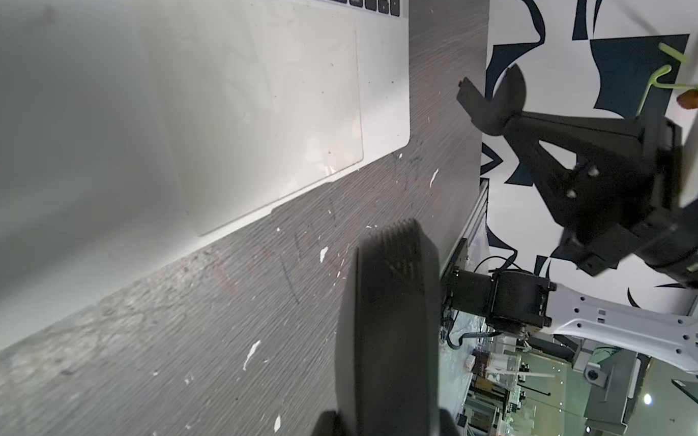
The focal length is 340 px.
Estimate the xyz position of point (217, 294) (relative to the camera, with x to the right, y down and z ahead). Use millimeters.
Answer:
(-61, 34, 164)

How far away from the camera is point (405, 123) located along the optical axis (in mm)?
305

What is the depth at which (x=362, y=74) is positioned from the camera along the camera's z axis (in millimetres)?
236

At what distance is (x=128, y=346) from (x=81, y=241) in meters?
0.044

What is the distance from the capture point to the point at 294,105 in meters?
0.184

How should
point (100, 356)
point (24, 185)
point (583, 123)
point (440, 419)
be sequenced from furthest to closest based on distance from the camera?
1. point (583, 123)
2. point (100, 356)
3. point (24, 185)
4. point (440, 419)

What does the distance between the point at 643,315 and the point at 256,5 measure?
51.9cm

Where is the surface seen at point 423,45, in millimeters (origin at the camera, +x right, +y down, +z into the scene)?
(75, -158, 339)

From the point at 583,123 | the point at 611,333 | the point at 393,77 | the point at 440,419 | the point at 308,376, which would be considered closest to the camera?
the point at 440,419

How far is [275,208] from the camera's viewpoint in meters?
0.192

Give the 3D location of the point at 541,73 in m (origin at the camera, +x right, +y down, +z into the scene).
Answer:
(0.359, -0.251, 0.620)

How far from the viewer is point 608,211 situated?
0.652ft

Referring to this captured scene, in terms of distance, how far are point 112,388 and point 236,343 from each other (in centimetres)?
5.6

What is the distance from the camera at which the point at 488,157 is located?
2.431 ft

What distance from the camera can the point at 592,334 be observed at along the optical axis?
0.416m

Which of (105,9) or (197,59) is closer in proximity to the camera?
(105,9)

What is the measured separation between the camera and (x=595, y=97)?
1.928 feet

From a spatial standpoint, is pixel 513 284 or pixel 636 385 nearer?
pixel 513 284

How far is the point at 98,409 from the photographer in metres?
0.126

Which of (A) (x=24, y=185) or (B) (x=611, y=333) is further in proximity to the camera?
(B) (x=611, y=333)

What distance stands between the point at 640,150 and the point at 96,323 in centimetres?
26.6

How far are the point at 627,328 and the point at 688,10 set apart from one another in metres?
0.460

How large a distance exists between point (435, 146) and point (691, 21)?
0.462 meters
